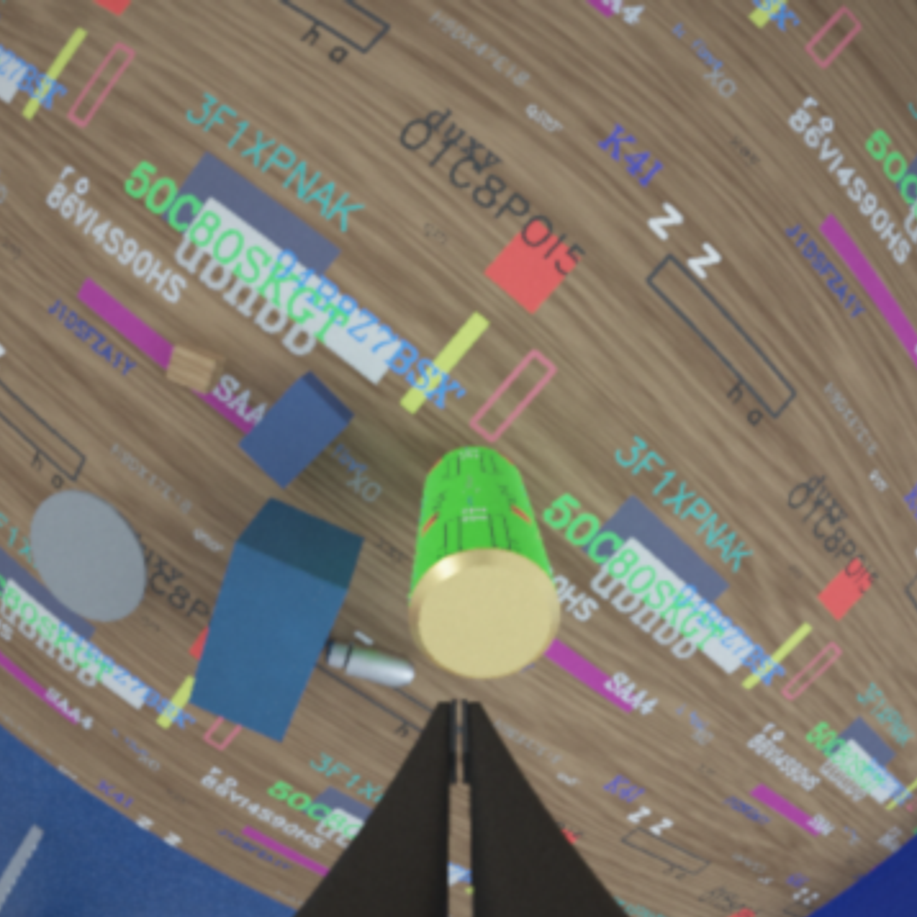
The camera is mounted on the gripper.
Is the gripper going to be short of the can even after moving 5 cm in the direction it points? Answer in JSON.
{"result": true}
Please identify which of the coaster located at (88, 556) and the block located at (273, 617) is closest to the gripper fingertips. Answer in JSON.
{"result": "block"}
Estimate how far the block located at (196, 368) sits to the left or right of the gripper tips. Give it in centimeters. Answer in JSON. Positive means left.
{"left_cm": 13.3}
